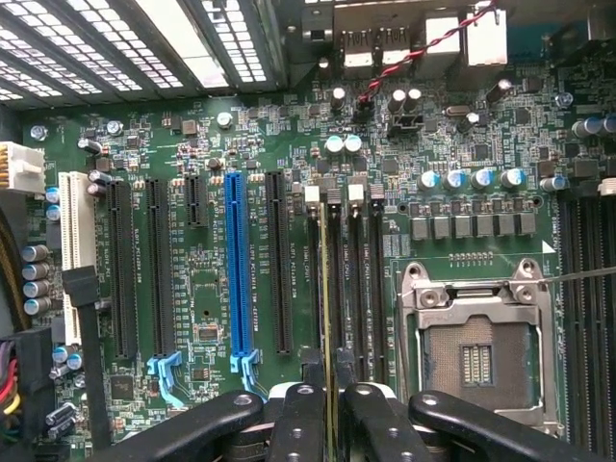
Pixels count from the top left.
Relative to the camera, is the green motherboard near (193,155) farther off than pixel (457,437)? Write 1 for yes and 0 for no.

1

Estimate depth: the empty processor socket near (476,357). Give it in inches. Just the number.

7.3

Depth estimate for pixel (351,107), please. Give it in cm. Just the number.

19.2

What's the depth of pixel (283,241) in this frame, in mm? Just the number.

185

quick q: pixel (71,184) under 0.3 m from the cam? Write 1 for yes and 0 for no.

1

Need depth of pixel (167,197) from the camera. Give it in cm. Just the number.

19.7

